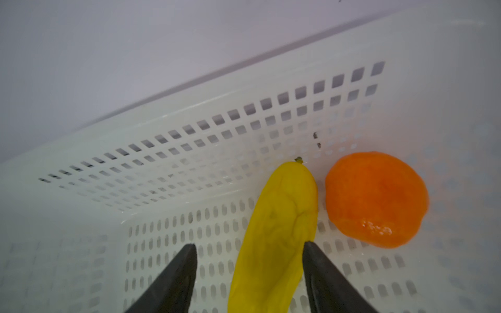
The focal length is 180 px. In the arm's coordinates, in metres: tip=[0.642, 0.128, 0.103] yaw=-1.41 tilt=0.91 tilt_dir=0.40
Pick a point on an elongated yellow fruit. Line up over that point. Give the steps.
Elongated yellow fruit: pixel (276, 230)
Where the gripper would land: (257, 247)
Offset right in the image ~ 0.014 m
Offset up in the image ~ 0.010 m
Image right, in the arm's axes = (cos(yaw), sin(yaw)) = (cos(-1.41), sin(-1.41)) = (0.160, -0.987)
Image up, in the arm's axes = (-sin(yaw), cos(yaw)) = (0.987, 0.160)
Move = offset right * image right + offset up * image up = 0.014 * (0.160, -0.987) + 0.010 * (0.987, 0.160) = (0.012, -0.012) m
Goal = tip + move = (0.642, 0.128) + (0.012, -0.012) = (0.654, 0.116) m
Length of the move = sqrt(0.012**2 + (-0.012)**2) = 0.017 m
Already lined up (within 0.02 m)? 0.017 < 0.02, so yes
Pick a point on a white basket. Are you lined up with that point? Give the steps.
White basket: pixel (216, 121)
Where the gripper would land: (257, 247)
Offset right in the image ~ -0.017 m
Offset up in the image ~ 0.073 m
Image right, in the arm's axes = (cos(yaw), sin(yaw)) = (cos(-1.41), sin(-1.41)) = (0.160, -0.987)
Image up, in the arm's axes = (-sin(yaw), cos(yaw)) = (0.987, 0.160)
Move = offset right * image right + offset up * image up = -0.017 * (0.160, -0.987) + 0.073 * (0.987, 0.160) = (0.069, 0.028) m
Goal = tip + move = (0.642, 0.128) + (0.069, 0.028) = (0.711, 0.156) m
Length of the move = sqrt(0.069**2 + 0.028**2) = 0.074 m
Lined up (within 0.02 m)? 0.074 >= 0.02, so no
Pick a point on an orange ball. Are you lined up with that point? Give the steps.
Orange ball: pixel (375, 199)
Where the gripper would land: (257, 247)
Offset right in the image ~ 0.077 m
Offset up in the image ~ 0.027 m
Image right, in the arm's axes = (cos(yaw), sin(yaw)) = (cos(-1.41), sin(-1.41)) = (0.160, -0.987)
Image up, in the arm's axes = (-sin(yaw), cos(yaw)) = (0.987, 0.160)
Move = offset right * image right + offset up * image up = 0.077 * (0.160, -0.987) + 0.027 * (0.987, 0.160) = (0.039, -0.072) m
Goal = tip + move = (0.642, 0.128) + (0.039, -0.072) = (0.681, 0.056) m
Length of the move = sqrt(0.039**2 + (-0.072)**2) = 0.082 m
Lined up (within 0.02 m)? 0.082 >= 0.02, so no
